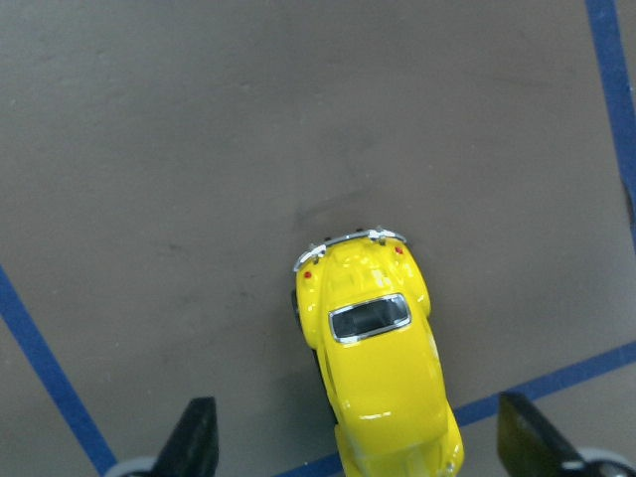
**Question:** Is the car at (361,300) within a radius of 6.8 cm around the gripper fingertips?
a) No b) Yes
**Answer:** b

